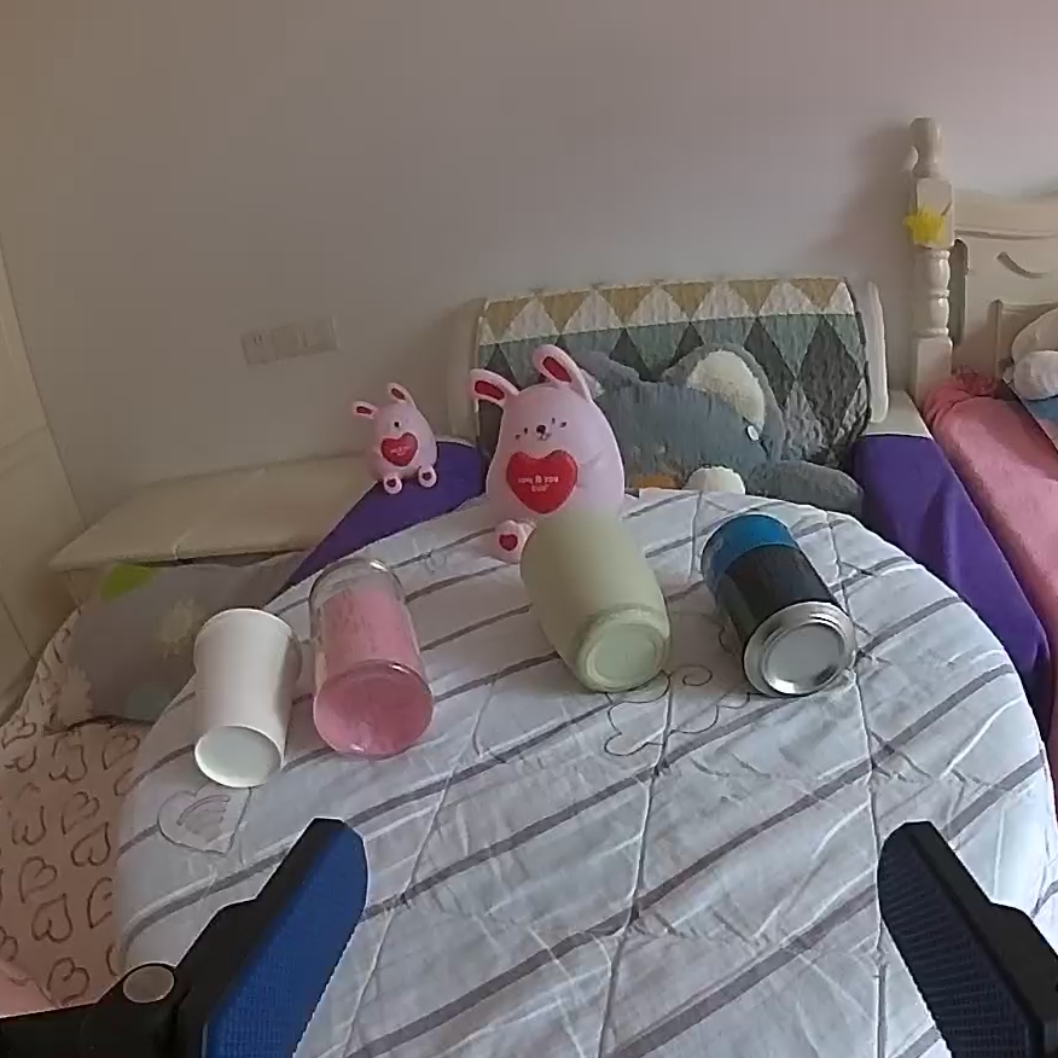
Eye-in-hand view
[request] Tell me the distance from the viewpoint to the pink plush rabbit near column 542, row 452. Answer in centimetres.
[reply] It's roughly 57.1cm from the lens.
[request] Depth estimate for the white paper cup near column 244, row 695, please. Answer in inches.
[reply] Roughly 15.3in from the viewpoint.
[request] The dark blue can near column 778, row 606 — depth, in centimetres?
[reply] Its depth is about 39.3cm.
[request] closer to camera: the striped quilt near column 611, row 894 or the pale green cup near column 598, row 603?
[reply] The striped quilt sits closer.
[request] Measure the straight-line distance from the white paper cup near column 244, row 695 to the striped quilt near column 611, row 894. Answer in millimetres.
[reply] It comes to 236mm.
